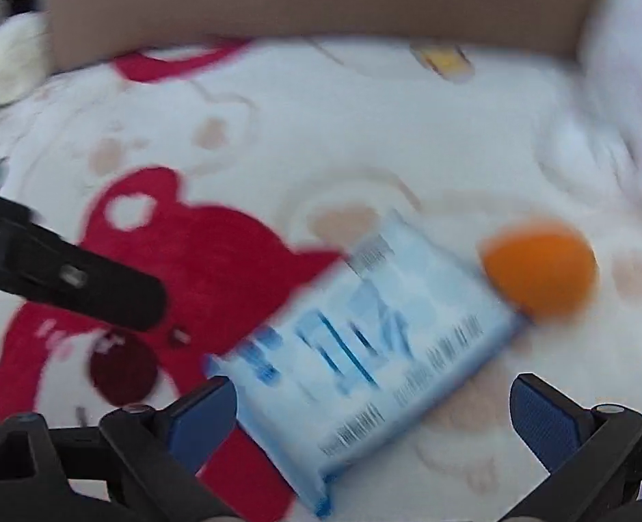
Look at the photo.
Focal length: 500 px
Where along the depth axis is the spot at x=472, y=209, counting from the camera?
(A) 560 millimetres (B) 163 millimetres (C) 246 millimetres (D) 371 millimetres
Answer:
(C) 246 millimetres
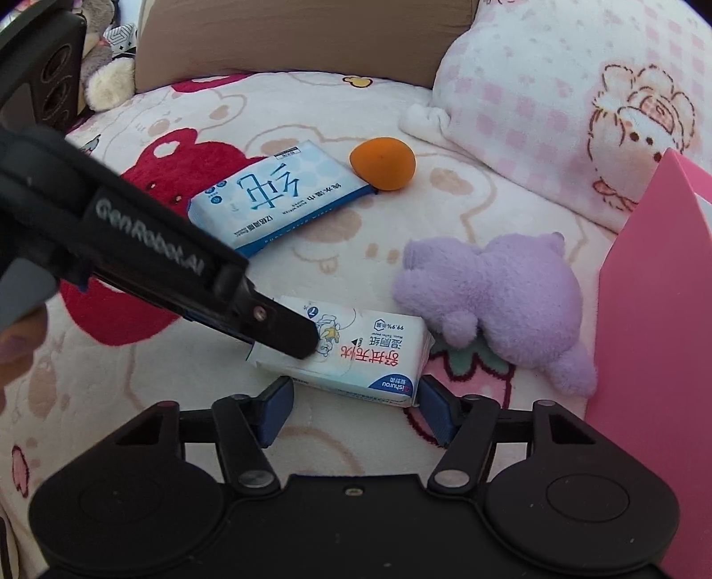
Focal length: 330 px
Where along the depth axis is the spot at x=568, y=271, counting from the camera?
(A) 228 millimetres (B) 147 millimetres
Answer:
(B) 147 millimetres
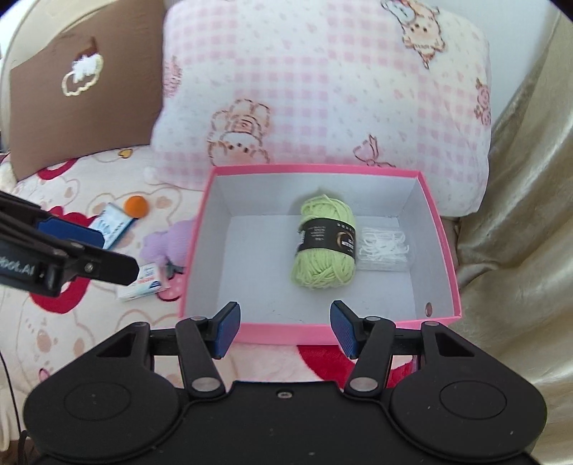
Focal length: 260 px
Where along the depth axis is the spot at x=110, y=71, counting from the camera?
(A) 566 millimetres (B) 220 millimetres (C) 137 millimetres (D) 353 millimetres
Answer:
(D) 353 millimetres
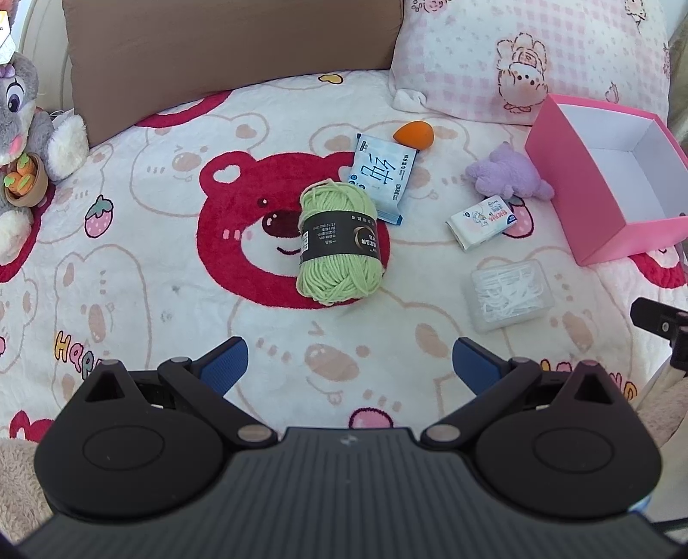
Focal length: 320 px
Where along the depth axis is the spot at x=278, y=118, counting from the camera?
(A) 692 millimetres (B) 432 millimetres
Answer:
(B) 432 millimetres
